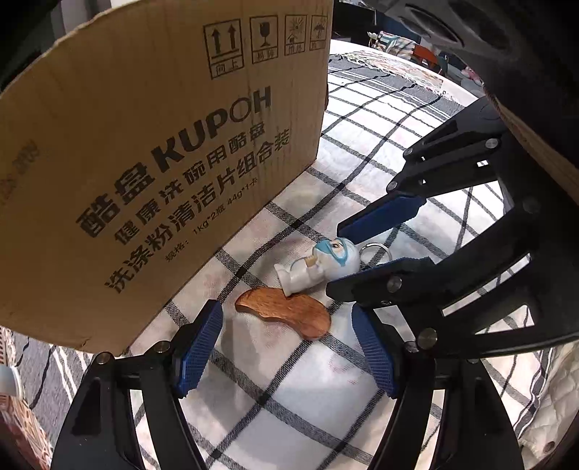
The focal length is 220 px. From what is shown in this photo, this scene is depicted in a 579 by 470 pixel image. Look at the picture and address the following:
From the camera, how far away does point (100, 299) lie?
75 mm

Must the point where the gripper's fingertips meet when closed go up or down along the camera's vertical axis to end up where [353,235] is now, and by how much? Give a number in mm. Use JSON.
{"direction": "up", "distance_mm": 41}

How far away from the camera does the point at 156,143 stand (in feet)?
0.21

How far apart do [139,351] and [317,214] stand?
16.4 centimetres

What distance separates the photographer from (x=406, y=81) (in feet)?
1.10

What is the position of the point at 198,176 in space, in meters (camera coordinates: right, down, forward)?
(-0.040, -0.031, 0.092)

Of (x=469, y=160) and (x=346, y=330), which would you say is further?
(x=346, y=330)

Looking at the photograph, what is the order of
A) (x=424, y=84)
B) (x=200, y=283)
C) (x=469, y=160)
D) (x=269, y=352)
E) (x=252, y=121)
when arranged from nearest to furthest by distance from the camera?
1. (x=469, y=160)
2. (x=252, y=121)
3. (x=269, y=352)
4. (x=200, y=283)
5. (x=424, y=84)

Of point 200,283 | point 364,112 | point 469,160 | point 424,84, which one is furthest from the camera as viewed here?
point 424,84

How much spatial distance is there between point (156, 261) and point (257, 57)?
0.11 m

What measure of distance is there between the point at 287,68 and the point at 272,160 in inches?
2.34

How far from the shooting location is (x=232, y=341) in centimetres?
12.2

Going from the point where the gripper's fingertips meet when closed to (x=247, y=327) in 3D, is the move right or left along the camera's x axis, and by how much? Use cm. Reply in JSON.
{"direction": "left", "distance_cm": 2.3}

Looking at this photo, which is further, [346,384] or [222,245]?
[222,245]

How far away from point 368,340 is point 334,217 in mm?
99

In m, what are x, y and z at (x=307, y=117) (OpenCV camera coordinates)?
(0.014, -0.086, 0.131)

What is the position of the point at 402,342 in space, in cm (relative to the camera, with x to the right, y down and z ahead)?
(4.5, 3.8, 7.3)

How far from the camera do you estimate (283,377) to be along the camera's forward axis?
0.11m

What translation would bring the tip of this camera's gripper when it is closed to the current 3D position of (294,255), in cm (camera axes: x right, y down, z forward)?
(0.5, -2.8, 1.7)

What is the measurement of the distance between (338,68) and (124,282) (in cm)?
49.8

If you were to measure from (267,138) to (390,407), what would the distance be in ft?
0.58

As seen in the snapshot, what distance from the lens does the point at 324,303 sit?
13.2 centimetres

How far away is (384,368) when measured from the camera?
2.58 inches

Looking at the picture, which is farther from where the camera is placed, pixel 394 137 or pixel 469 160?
pixel 394 137

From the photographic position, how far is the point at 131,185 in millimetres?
65

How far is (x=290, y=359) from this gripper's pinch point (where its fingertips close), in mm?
34

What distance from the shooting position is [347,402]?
0.10m
